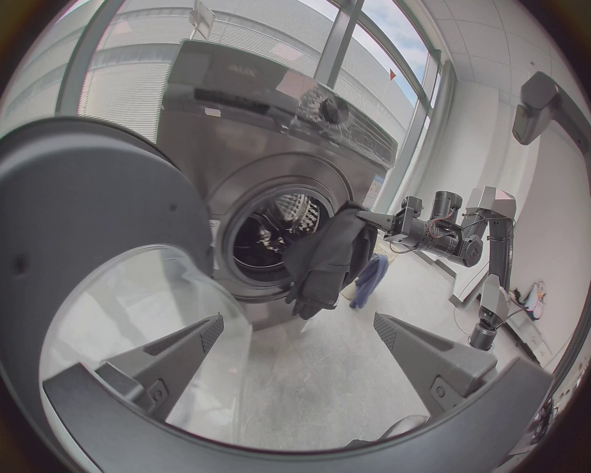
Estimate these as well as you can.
Prompt: Depth reading at the blue cloth at (369,277)?
Response: approximately 786 mm

Prompt: camera to point (349,373) distance pls
Response: approximately 544 mm

Prompt: Estimate depth: point (411,144).
Response: approximately 1555 mm

